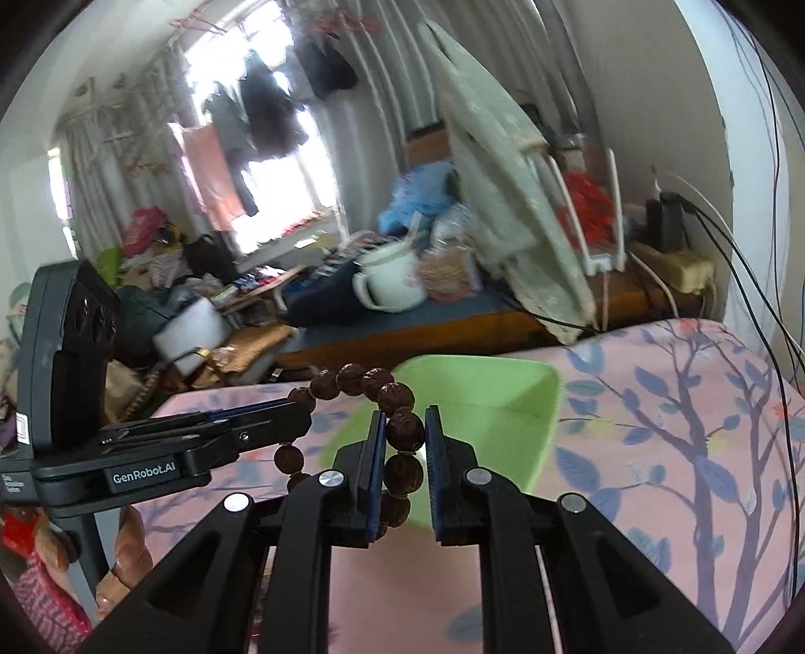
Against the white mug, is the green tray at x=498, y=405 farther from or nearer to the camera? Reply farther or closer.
closer
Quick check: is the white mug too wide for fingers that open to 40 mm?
Yep
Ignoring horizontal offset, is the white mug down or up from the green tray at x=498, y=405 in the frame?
up
